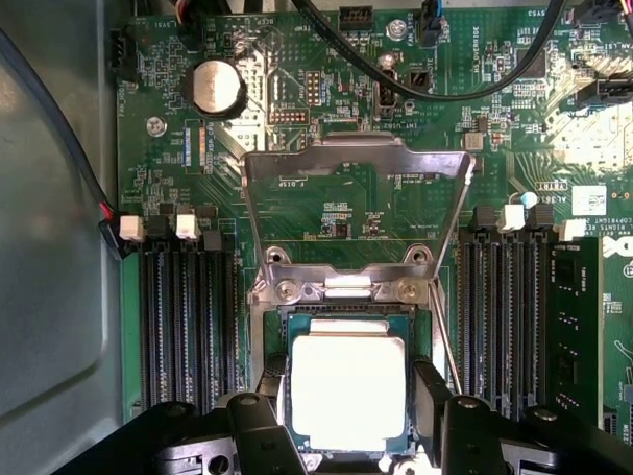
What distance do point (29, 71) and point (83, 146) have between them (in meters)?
0.03

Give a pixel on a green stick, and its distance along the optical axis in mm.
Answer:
[578,326], 137 mm

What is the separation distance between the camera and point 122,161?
163mm

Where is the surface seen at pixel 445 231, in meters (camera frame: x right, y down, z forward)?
(0.041, -0.002, 0.129)

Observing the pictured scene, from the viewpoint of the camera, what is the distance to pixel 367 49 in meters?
0.16

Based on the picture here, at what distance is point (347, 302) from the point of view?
15.5 cm

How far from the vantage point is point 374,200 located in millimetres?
161

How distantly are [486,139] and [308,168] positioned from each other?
8.7 centimetres

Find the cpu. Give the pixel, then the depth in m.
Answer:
(349,394), 0.148 m

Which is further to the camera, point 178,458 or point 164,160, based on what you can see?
point 164,160

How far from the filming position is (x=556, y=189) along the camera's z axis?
0.16 meters

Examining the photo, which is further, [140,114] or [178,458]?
[140,114]

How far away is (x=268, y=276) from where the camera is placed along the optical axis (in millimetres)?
156

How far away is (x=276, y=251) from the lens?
0.16 m

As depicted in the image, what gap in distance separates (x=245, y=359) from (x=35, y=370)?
7.0 cm

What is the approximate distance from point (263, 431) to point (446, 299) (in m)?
0.10

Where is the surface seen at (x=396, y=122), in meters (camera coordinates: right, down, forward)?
(0.031, -0.045, 0.161)

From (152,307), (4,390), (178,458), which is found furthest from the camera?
(152,307)

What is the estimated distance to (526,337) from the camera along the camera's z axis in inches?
6.14

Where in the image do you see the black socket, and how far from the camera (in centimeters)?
[341,304], 15.5 centimeters
